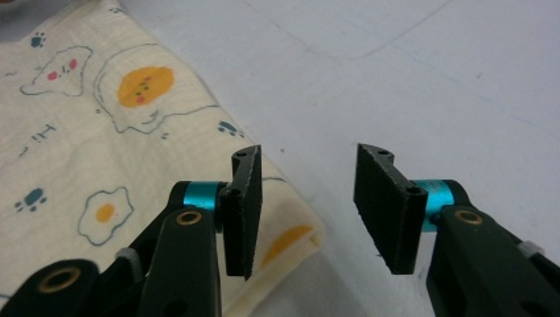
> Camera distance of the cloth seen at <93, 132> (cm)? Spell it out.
Eighteen centimetres.
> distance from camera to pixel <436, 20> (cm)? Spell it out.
Nineteen centimetres.
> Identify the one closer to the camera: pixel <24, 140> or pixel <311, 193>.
Pixel <311, 193>.
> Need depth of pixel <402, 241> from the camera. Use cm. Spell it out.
Seven centimetres.
